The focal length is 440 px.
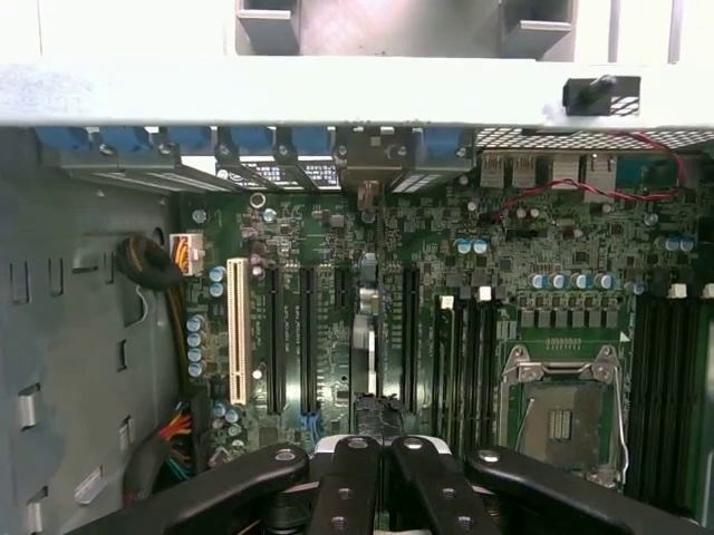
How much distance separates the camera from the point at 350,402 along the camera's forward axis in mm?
271

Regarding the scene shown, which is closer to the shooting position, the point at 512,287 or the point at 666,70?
the point at 666,70

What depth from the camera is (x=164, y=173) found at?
165mm

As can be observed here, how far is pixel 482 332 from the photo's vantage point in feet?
0.88

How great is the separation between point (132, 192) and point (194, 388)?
12.0 cm

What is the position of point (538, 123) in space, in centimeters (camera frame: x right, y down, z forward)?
(4.6, -3.8, 11.1)

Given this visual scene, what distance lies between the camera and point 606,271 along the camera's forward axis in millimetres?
265

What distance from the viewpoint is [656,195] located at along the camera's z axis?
262 mm

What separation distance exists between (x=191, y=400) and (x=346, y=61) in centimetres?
20.9

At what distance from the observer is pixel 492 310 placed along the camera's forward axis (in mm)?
263

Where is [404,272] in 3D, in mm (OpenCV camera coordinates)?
(29, 0, 261)

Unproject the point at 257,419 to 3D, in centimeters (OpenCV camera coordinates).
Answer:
(-6.1, 9.1, 27.2)

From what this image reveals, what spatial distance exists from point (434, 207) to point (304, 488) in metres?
0.20

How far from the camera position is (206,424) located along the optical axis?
26.3 cm

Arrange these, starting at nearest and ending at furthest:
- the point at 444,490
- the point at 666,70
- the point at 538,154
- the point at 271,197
the point at 444,490 < the point at 666,70 < the point at 538,154 < the point at 271,197

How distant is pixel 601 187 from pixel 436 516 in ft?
0.70

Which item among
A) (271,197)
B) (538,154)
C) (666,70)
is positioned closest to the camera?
(666,70)

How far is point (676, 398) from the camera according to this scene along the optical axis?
0.27m

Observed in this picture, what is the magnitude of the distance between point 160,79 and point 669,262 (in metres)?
0.29

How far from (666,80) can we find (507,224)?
15.2 centimetres

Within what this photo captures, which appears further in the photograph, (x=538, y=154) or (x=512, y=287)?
(x=512, y=287)

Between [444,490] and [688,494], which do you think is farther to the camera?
[688,494]

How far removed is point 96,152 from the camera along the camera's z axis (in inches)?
5.91
